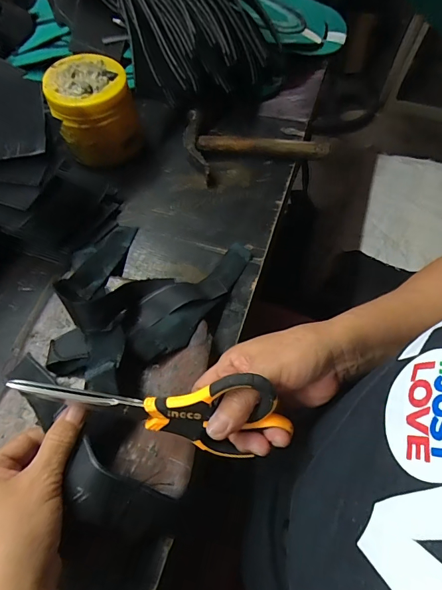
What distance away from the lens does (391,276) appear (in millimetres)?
685

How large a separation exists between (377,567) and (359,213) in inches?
26.14

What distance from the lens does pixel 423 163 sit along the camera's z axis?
0.79m

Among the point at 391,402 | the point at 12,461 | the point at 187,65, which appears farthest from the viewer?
the point at 187,65

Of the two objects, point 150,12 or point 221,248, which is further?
point 150,12

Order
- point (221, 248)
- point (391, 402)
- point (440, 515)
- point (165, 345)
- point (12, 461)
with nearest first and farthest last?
point (440, 515)
point (391, 402)
point (12, 461)
point (165, 345)
point (221, 248)

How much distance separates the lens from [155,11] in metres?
0.49

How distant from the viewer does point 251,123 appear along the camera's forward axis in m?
0.53

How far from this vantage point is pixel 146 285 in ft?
1.19

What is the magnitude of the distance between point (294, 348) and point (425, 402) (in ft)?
0.30

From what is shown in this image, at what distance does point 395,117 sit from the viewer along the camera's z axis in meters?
1.60

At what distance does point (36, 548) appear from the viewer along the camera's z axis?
8.30 inches

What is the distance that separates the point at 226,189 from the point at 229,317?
0.18 metres

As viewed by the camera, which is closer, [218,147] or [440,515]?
[440,515]

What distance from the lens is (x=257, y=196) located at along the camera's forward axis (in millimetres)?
467

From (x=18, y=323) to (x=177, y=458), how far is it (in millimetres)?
215

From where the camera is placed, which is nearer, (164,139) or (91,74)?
(91,74)

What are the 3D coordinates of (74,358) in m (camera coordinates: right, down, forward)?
(-0.124, 0.054, 0.322)

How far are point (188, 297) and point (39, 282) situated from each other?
17.0 centimetres

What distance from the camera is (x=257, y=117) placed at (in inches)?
20.78

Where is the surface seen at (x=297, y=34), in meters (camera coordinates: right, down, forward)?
(0.120, -0.407, 0.594)

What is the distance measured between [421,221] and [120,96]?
56.8cm

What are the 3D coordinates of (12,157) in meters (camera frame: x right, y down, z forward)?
(-0.191, -0.127, 0.349)
